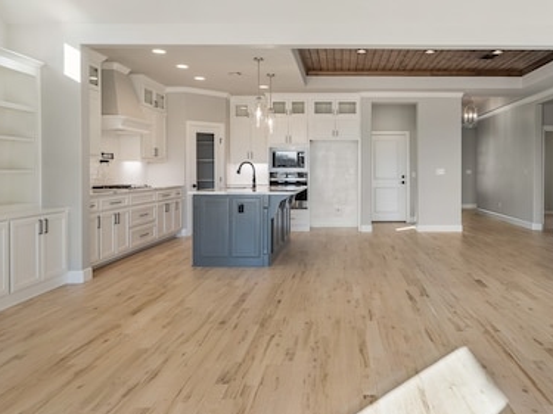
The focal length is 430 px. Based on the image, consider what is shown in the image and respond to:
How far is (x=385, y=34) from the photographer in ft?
14.3

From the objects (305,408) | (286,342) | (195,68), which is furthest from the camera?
(195,68)

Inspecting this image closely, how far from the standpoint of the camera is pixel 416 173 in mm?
8776

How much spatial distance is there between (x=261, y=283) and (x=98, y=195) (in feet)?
7.60

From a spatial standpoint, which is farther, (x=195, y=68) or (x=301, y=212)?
(x=301, y=212)

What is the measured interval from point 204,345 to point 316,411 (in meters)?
1.18

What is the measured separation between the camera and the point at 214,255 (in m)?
5.68

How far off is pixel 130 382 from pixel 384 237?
5.54m

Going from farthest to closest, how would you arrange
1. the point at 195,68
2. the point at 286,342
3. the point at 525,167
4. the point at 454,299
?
1. the point at 525,167
2. the point at 195,68
3. the point at 454,299
4. the point at 286,342

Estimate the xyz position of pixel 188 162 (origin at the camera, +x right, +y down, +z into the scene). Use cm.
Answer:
(-155, -83, 808)

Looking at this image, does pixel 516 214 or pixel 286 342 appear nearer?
pixel 286 342

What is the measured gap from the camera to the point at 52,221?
4.74m

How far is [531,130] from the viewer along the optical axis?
802 cm

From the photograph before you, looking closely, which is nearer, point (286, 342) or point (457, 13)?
point (286, 342)

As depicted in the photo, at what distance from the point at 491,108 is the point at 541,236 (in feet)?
13.3

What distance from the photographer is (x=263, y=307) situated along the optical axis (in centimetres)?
396

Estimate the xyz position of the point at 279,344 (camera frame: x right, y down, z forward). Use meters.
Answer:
(0.04, 0.95, 3.13)

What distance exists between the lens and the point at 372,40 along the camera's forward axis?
173 inches

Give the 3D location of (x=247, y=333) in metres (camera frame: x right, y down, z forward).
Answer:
(-0.19, 0.94, 3.36)

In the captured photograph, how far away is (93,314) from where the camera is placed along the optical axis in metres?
3.99

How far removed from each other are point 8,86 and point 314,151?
5.27m

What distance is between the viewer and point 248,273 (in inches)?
207

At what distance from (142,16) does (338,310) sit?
3628 millimetres
